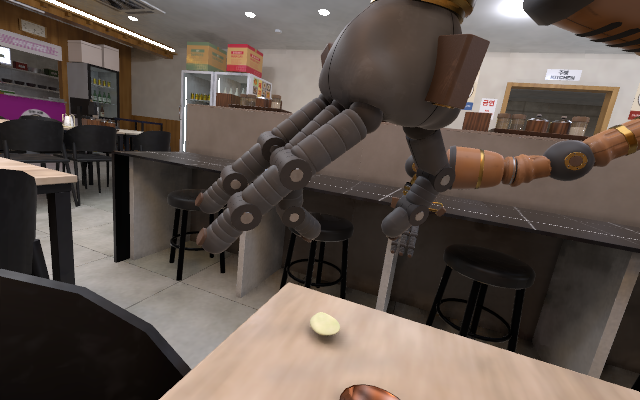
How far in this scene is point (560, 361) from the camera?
1.231 m

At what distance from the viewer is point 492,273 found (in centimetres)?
111.2

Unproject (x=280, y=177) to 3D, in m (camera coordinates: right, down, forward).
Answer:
(-0.020, -0.011, 0.144)

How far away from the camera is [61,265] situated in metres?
0.794

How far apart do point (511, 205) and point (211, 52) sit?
5140mm

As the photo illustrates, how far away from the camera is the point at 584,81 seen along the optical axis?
3.887 meters

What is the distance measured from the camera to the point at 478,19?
10.791 ft

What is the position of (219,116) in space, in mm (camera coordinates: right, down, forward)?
(-712, -591, 2013)

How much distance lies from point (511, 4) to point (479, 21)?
45.4cm

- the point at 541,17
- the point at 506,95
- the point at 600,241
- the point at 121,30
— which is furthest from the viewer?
the point at 121,30

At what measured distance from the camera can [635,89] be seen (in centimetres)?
371.9

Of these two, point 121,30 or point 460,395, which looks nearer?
point 460,395

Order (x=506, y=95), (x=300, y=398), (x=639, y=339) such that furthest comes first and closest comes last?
(x=506, y=95), (x=639, y=339), (x=300, y=398)

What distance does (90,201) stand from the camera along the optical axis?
2.966 meters

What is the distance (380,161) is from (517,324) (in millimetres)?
1005

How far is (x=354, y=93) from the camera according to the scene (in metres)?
0.147

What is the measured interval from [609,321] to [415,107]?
4.517 ft

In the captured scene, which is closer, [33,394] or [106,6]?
[33,394]

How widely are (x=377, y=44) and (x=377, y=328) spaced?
0.811 feet

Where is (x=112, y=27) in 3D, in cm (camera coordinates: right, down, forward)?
(-359.7, -299.0, 492.9)

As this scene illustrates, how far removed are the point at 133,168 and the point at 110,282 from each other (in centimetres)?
66.8

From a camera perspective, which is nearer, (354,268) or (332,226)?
(332,226)

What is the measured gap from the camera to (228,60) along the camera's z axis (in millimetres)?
4633
